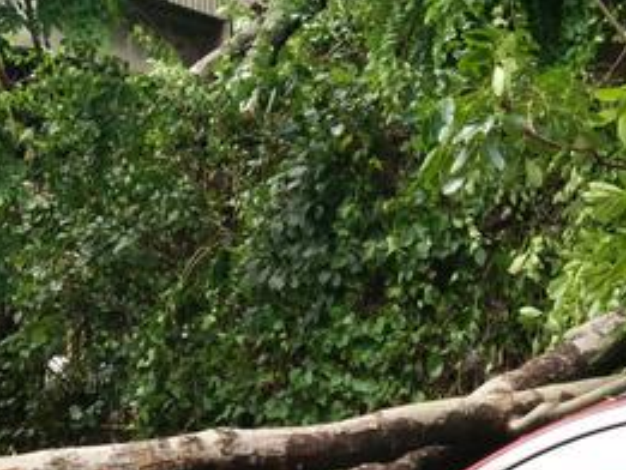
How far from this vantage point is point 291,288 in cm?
852

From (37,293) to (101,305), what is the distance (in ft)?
1.61

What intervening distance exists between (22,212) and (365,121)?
8.39ft

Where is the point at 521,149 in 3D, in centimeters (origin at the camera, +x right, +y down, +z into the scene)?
(78, -32, 509)

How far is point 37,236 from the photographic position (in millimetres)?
9553

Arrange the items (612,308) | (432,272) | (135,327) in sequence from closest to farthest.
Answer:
(612,308) < (432,272) < (135,327)

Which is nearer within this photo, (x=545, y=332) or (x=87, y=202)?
(x=545, y=332)

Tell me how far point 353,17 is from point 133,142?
6.33 ft

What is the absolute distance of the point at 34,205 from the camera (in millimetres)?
9387

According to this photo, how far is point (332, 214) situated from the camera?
335 inches

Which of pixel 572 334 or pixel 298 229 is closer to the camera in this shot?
pixel 572 334

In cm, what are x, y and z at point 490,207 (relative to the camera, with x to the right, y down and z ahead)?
(102, -16, 783)

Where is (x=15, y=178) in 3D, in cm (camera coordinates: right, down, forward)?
(-175, -33, 802)

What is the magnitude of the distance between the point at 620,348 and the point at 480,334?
128 centimetres

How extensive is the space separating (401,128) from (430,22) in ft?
2.56

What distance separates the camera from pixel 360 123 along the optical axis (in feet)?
27.7

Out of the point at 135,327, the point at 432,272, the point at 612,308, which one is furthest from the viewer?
the point at 135,327

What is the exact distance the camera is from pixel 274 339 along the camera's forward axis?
8610 mm

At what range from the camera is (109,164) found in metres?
9.42

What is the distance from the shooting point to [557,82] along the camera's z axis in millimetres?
5115

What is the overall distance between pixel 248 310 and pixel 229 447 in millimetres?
4121

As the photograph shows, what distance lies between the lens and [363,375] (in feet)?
26.6

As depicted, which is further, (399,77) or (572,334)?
(399,77)
